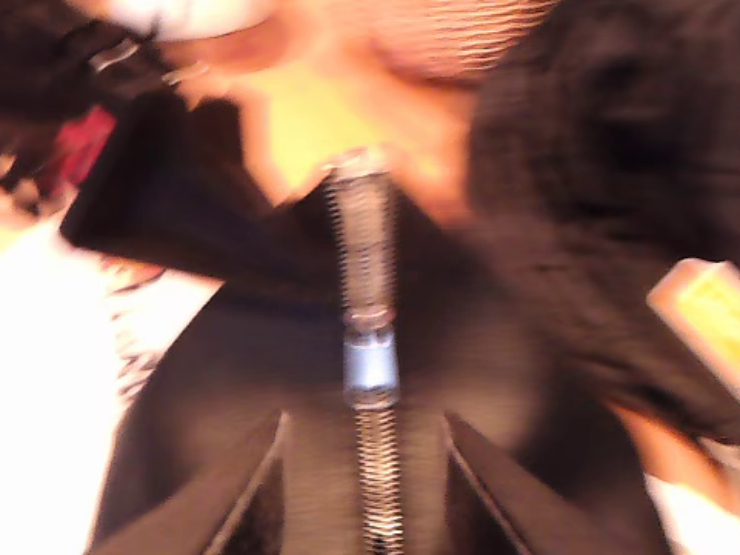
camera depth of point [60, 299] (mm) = 382
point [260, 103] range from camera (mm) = 532
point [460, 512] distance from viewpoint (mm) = 115
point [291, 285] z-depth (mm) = 219
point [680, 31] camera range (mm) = 402
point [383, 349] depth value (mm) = 226
